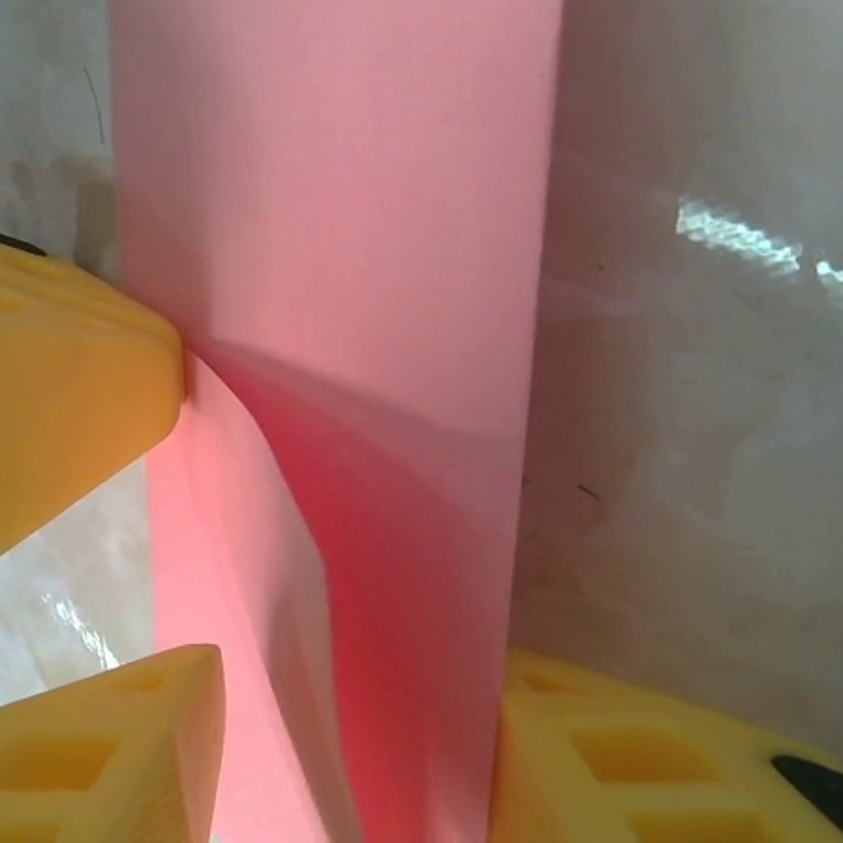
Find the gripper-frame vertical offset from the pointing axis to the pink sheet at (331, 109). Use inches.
It's 2.5 in up in the gripper's frame.
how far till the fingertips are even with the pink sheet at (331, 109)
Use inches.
Still 1.4 in.
